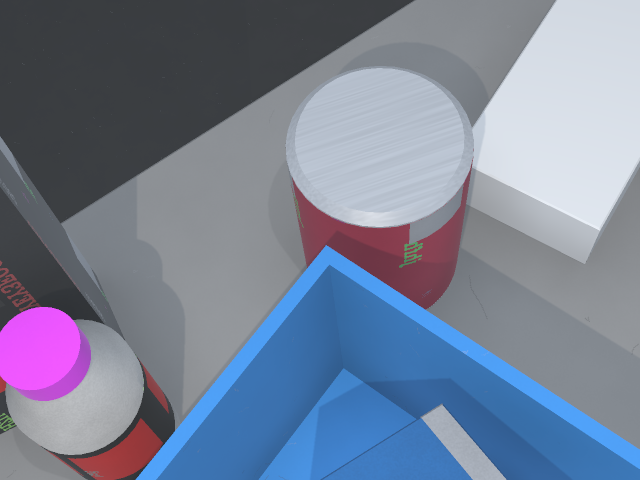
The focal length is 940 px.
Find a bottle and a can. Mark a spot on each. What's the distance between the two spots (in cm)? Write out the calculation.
Bottle: pixel (83, 394), depth: about 33.5 cm
Can: pixel (383, 176), depth: about 36.0 cm
Offset across the image: about 13.4 cm
Depth offset = 36.0 - 33.5 = 2.5 cm
Distance = sqrt(offset across the image^2 + depth offset^2) = sqrt(13.4^2 + 2.5^2) = 13.6 cm
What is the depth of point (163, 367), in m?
0.449
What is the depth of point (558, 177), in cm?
43.6
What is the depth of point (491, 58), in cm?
51.4
